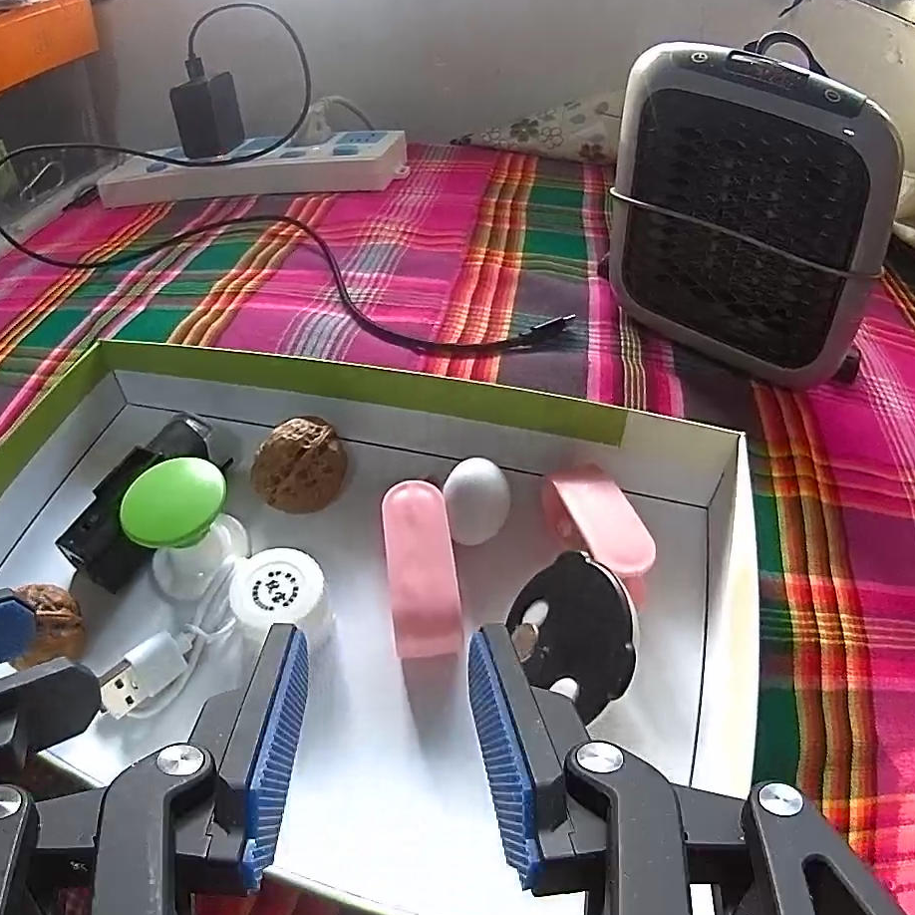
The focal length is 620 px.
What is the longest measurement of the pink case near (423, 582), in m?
Roughly 0.048 metres.
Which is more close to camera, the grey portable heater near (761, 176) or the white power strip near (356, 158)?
The grey portable heater.
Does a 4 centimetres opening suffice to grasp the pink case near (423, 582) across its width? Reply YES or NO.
YES.
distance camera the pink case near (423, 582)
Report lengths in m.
Roughly 0.153 metres.
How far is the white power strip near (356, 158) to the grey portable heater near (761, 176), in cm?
Roughly 27.9 centimetres.
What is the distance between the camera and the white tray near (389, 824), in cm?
Roughly 13.3 centimetres.
